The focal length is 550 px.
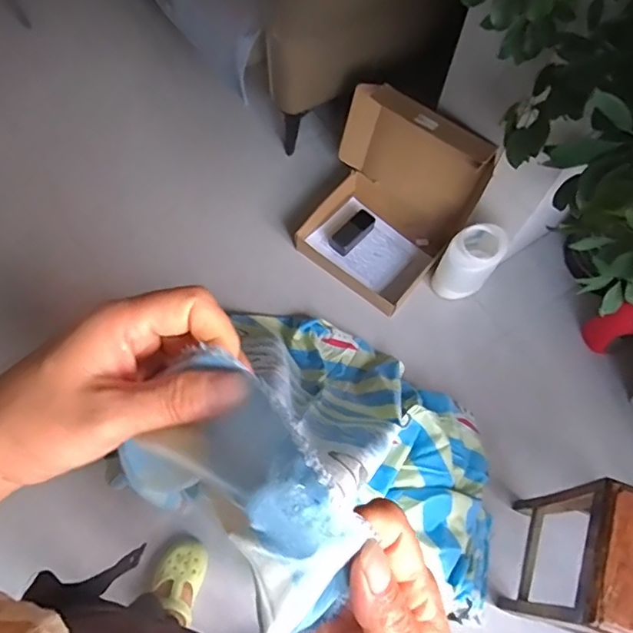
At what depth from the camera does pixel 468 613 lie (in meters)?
1.120

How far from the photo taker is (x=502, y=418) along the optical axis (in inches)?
51.71

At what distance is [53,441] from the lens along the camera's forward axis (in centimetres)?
21.3

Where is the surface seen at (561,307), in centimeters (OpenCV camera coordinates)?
(61.9, -2.2, 137.9)

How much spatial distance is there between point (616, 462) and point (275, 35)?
1.219 metres

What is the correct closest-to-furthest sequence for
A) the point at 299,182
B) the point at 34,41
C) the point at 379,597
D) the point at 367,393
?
the point at 379,597 < the point at 367,393 < the point at 299,182 < the point at 34,41

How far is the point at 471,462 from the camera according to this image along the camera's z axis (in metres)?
1.161

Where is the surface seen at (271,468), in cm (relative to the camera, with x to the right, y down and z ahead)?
(-1.6, 5.5, 19.7)

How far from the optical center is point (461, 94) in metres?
1.250

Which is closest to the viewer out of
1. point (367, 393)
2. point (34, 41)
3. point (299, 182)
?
point (367, 393)

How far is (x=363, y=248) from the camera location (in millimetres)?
1439

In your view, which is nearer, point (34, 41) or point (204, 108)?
point (204, 108)

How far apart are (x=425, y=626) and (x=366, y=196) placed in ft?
4.445

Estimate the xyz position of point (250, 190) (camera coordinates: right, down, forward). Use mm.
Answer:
(-186, -351, 1529)

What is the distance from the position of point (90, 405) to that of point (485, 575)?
114.1cm

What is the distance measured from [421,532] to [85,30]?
6.272 ft

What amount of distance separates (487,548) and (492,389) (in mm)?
364

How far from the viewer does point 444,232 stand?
135.4cm

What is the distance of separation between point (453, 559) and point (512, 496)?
0.809 ft

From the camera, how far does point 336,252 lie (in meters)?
1.443

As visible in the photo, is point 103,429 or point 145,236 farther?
point 145,236

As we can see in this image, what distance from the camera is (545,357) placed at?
1.343m

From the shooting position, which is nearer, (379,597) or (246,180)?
(379,597)
